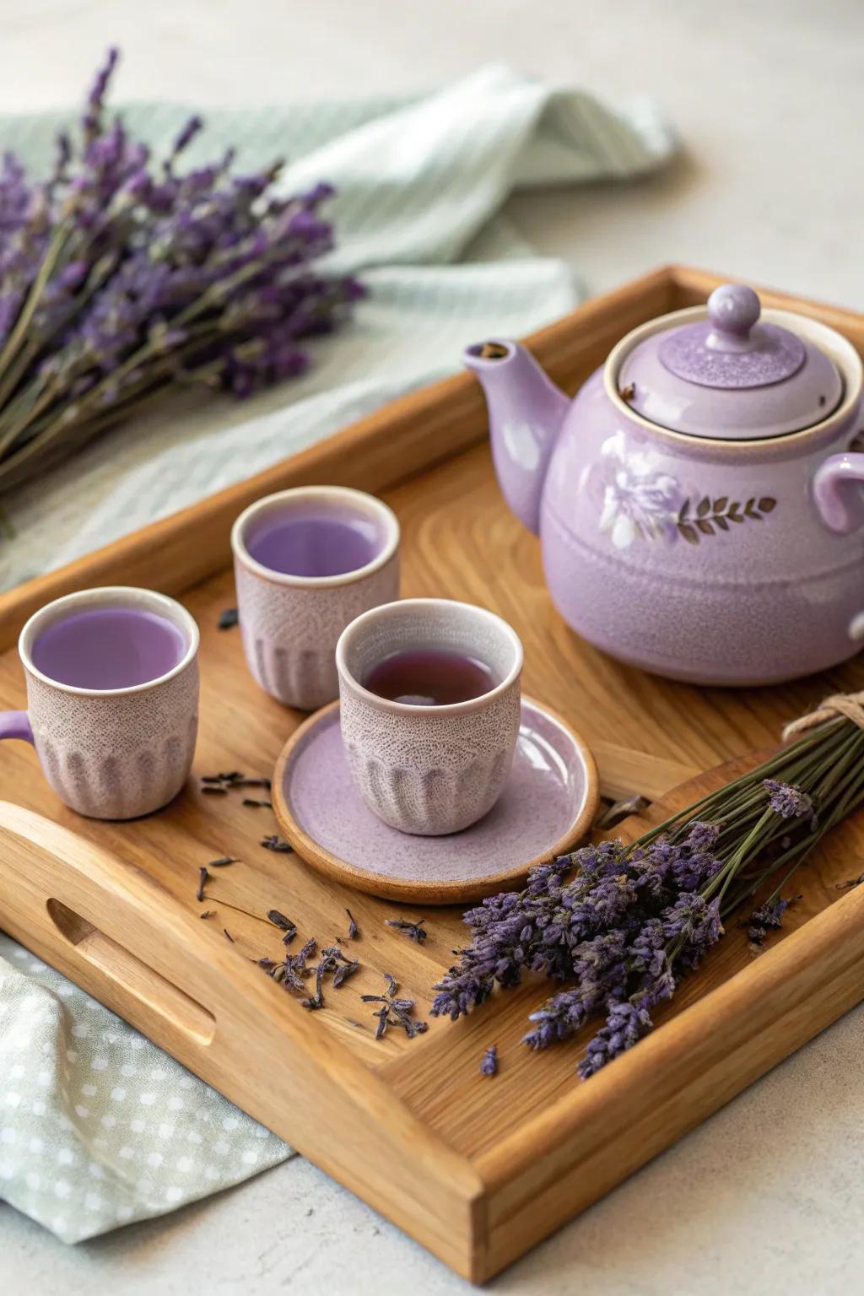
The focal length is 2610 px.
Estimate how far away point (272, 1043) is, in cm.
88.0
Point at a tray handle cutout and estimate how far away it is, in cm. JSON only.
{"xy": [132, 974], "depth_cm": 95.0}
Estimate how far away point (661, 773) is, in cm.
102.6
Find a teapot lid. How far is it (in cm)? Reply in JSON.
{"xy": [730, 375], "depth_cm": 101.7}
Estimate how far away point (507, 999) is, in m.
0.923
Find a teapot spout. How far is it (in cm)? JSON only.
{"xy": [520, 421], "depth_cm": 108.9}
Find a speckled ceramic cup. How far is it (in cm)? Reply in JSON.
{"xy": [429, 739], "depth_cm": 94.6}
